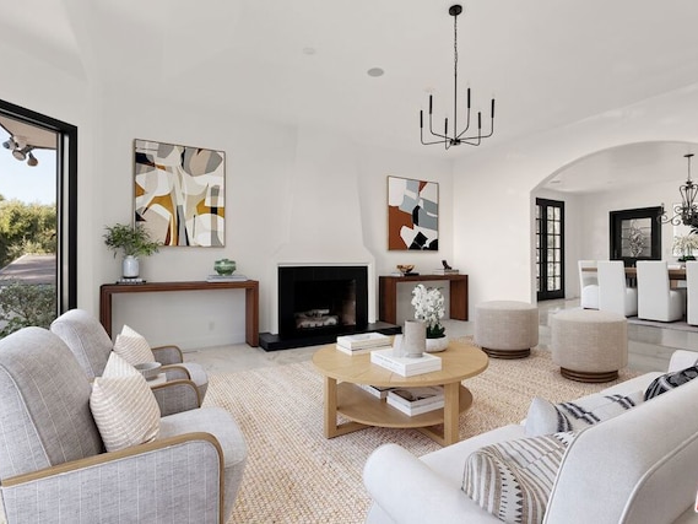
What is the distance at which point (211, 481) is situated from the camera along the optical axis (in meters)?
1.28

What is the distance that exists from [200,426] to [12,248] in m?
2.51

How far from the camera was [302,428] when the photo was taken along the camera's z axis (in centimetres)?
249

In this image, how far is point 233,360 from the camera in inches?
164

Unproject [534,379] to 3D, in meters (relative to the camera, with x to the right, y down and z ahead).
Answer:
(1.59, 1.01, 3.34)

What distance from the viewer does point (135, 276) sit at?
4.19 metres

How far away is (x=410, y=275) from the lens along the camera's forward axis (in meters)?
5.89

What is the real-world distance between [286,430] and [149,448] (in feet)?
4.45

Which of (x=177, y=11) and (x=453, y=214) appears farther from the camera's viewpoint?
(x=453, y=214)

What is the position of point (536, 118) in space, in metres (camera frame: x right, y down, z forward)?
(2.31, -1.76, 4.80)

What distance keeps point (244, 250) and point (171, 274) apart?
0.87m

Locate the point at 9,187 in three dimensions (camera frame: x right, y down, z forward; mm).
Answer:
(-2529, -558, 3044)

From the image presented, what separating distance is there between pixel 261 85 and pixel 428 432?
3515 millimetres

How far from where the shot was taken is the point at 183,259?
15.2ft

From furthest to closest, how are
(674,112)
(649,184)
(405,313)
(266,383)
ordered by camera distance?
(649,184) > (405,313) > (674,112) > (266,383)

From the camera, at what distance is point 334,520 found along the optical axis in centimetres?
164

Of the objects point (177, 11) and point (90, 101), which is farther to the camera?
point (90, 101)

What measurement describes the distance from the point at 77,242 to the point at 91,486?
309 cm

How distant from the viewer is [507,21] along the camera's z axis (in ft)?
9.41

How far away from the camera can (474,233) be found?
633 centimetres

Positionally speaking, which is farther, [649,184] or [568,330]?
[649,184]

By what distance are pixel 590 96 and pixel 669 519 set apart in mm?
4590

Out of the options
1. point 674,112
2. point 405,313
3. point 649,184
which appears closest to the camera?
point 674,112
